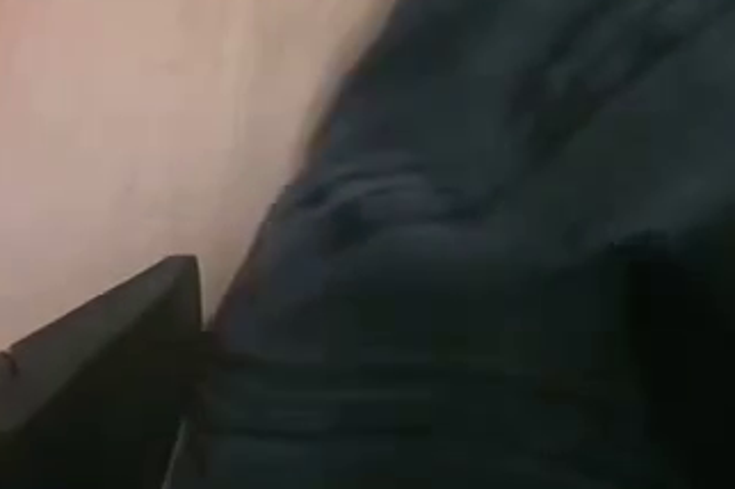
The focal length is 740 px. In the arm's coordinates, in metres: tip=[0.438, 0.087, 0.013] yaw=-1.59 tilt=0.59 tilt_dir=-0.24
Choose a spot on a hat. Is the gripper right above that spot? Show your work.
Hat: at (679, 204)
Going straight down, the gripper lands at: (425, 289)
Offset right in the picture ~ 0.027 m
Offset up in the picture ~ 0.010 m
Picture right, in the arm's axes = (cos(yaw), sin(yaw)) = (cos(-1.59), sin(-1.59)) = (-0.019, -1.000)
Picture up, in the arm's axes = (-sin(yaw), cos(yaw)) = (1.000, -0.019)
Move = offset right * picture right + offset up * picture up = 0.027 * (-0.019, -1.000) + 0.010 * (1.000, -0.019) = (0.009, -0.027) m
New position = tip + move = (0.438, 0.087) + (0.009, -0.027) = (0.447, 0.060) m
Length of the move = sqrt(0.009**2 + (-0.027)**2) = 0.028 m
Lined up (within 0.02 m)? 0.028 >= 0.02, so no
